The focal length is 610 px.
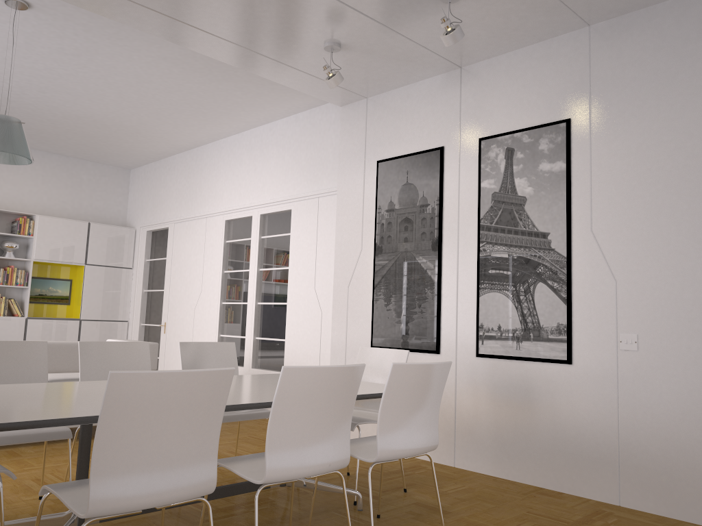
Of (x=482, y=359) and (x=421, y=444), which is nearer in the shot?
(x=421, y=444)

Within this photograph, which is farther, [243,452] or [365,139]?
[365,139]

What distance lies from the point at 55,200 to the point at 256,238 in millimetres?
3883

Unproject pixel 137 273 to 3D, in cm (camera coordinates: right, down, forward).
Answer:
(-333, 36, 948)

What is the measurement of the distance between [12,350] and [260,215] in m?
4.02

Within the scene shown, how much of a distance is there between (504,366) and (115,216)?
24.3 feet

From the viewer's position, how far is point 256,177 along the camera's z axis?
24.6 feet

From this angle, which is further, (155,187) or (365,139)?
(155,187)

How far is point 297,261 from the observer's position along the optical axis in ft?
22.2

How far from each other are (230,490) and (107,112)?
5.40 metres

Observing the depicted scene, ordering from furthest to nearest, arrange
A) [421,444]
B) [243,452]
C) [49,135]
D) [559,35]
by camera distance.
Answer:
[49,135] → [243,452] → [559,35] → [421,444]

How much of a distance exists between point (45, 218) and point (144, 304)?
1.88m

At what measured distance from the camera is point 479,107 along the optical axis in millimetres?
5046

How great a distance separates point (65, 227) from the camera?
8947 mm

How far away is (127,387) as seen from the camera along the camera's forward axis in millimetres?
1970

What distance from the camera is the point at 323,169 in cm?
663

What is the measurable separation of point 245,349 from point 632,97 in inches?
196

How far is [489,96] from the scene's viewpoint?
4985 millimetres

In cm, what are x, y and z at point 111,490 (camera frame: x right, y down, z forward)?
(-78, 78, 198)

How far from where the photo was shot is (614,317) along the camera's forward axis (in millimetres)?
4075

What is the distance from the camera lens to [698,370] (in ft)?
12.1

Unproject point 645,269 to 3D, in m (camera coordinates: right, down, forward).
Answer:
(1.92, 0.13, 3.97)

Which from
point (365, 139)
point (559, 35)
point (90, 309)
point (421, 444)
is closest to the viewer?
point (421, 444)
